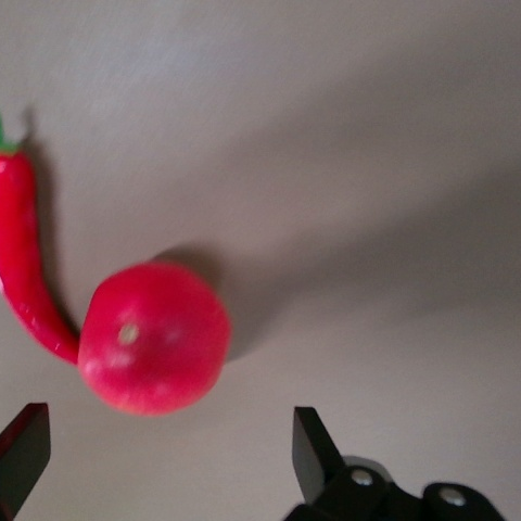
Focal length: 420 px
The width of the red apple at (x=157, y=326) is 7.2 centimeters.
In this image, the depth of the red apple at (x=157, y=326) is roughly 18.7 centimeters.
